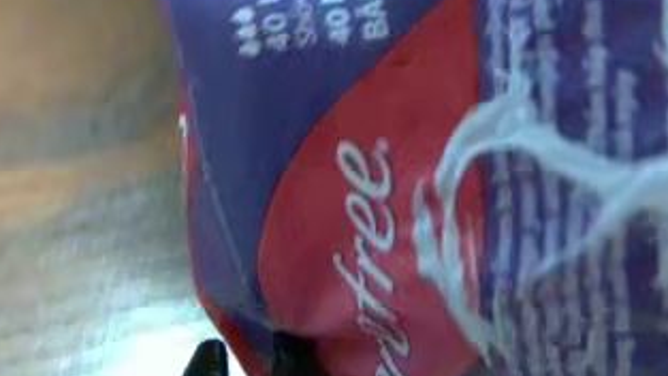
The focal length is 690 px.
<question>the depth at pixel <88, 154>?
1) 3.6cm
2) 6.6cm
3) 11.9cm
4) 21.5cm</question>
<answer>3</answer>
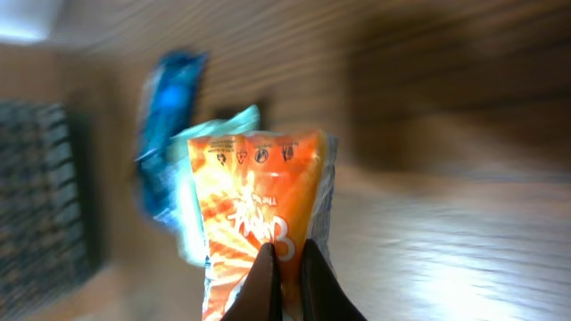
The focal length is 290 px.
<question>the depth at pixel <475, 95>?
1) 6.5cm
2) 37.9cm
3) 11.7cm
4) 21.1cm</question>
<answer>3</answer>
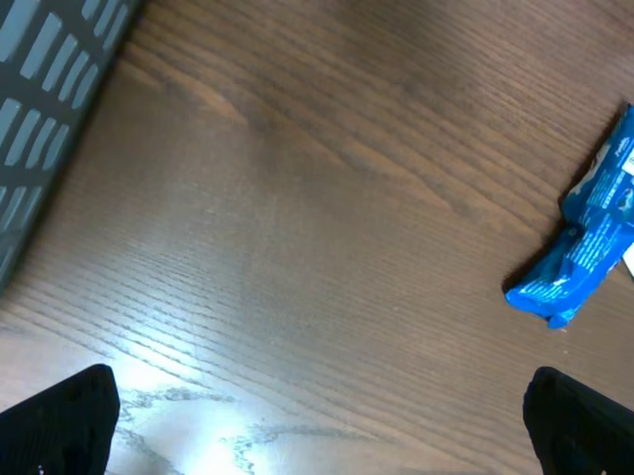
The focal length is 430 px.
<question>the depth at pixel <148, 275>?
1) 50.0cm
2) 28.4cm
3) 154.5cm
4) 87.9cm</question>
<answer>2</answer>
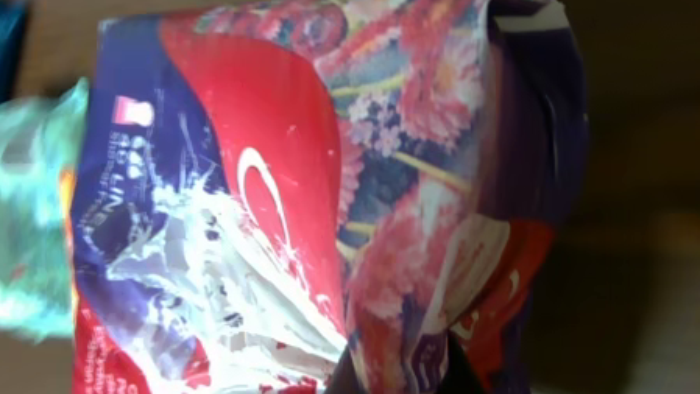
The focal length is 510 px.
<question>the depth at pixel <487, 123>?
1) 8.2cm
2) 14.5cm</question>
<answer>1</answer>
